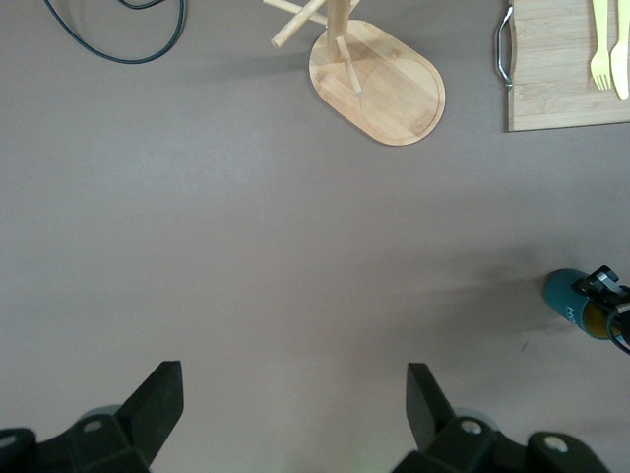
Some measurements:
the cup @ (x=575, y=304) depth estimate: 546 mm
the rack @ (x=394, y=94) camera distance: 576 mm
viewer distance to the point at (x=427, y=93): 574 mm
point-to-point distance the point at (x=210, y=183)–the cup @ (x=575, y=304): 580 mm
d(the point at (x=427, y=93), the rack @ (x=394, y=94)): 50 mm
true distance the point at (x=605, y=393) to the point at (x=553, y=198): 361 mm
